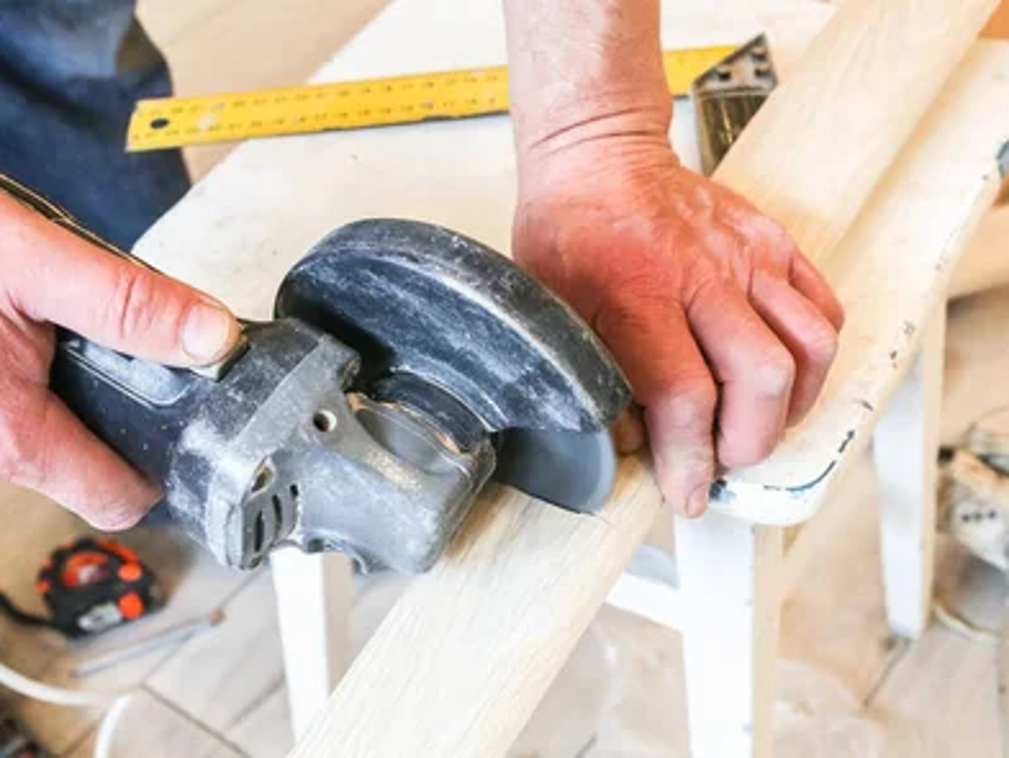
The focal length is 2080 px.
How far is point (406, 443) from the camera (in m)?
0.749
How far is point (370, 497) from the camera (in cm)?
74.4
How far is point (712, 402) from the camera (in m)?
0.778
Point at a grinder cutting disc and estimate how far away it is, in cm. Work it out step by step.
Location: (468, 350)
Endpoints: (319, 245), (614, 458)
Span in the image = sqrt((614 - 319)**2 + (458 - 245)**2) = 364 px
Physical span ~ 13.1 cm
Depth = focal length * physical span / span in the image = 2080 * 13.1 / 364 = 74.9 cm
